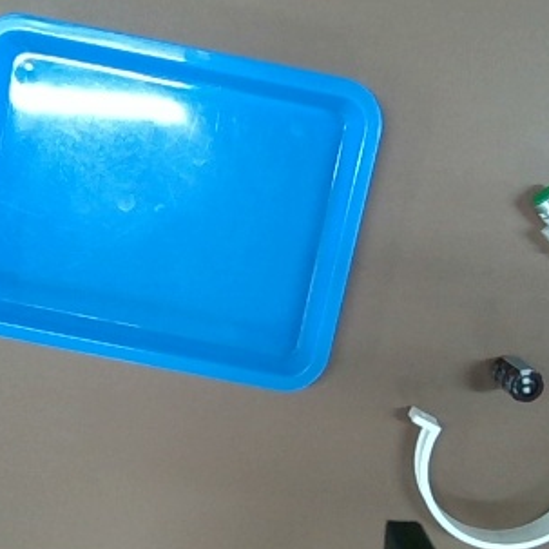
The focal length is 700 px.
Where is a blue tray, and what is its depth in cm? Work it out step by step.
Location: (162, 196)
Opposite edges: (125, 360), (186, 47)
Apparent size = √((186 − 125)² + (360 − 47)²) = 319 px
True size ≈ 26.3 cm
Distance = focal length × true size / apparent size = 700 × 26.3 / 319 = 57.7 cm
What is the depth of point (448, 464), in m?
0.65
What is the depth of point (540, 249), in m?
0.61
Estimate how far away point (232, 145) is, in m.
0.59
